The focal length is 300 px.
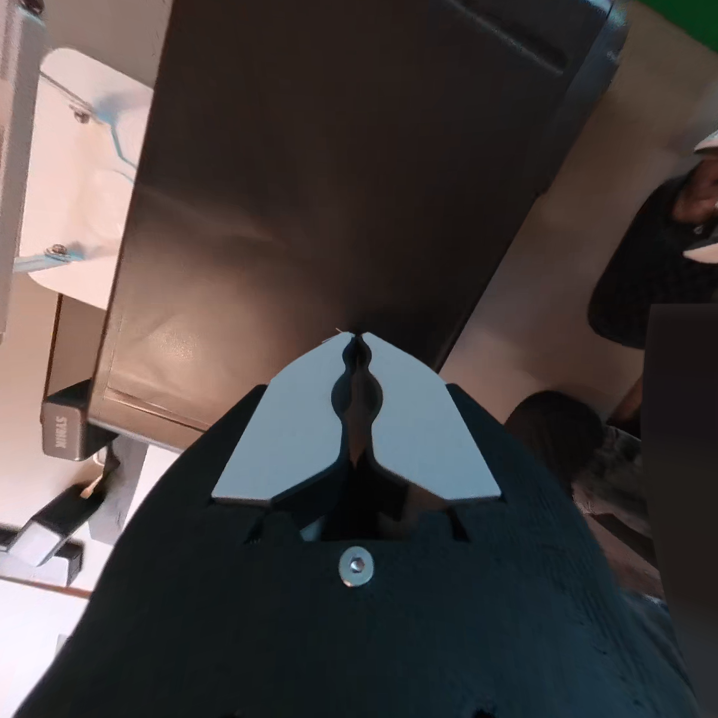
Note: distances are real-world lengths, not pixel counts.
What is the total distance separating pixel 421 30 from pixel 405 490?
15.9 cm

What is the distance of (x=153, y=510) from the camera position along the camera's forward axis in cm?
6.1

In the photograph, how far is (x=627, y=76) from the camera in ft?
0.979

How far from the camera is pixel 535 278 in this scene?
1.165ft

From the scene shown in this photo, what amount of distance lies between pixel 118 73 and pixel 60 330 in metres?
0.272

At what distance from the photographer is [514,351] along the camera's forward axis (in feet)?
1.254

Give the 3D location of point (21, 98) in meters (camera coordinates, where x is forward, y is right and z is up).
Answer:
(0.160, -0.179, 0.138)

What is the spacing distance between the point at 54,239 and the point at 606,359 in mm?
658

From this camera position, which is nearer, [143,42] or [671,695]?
[671,695]

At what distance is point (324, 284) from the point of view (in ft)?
0.457

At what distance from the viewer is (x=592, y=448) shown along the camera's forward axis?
40.8cm

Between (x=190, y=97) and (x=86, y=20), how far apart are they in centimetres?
31.1

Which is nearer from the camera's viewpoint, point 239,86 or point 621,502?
point 239,86

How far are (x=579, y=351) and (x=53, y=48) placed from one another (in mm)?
634

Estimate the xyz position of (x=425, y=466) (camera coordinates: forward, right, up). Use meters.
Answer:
(0.070, 0.015, -0.025)

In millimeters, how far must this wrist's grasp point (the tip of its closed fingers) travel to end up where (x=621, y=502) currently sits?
491

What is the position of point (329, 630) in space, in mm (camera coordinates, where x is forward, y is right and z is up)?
(43, -4, -38)

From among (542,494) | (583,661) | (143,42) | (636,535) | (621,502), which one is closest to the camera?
(583,661)

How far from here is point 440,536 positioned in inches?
2.21

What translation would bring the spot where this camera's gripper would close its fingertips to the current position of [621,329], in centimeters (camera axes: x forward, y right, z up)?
(21.8, 31.6, 2.6)

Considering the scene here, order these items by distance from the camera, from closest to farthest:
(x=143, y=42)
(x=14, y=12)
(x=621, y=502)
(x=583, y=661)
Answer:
(x=583, y=661) → (x=14, y=12) → (x=143, y=42) → (x=621, y=502)

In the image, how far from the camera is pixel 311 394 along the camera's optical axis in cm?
9.2

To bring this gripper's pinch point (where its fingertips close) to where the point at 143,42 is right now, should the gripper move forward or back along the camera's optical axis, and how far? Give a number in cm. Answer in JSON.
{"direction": "forward", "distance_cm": 13.3}

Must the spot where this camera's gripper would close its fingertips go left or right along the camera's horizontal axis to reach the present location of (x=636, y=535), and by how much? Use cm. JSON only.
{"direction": "right", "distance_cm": 40.7}

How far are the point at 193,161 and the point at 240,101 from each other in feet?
0.097

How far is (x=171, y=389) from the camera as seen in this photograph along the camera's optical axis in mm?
153

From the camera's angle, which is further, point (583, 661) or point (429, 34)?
point (429, 34)
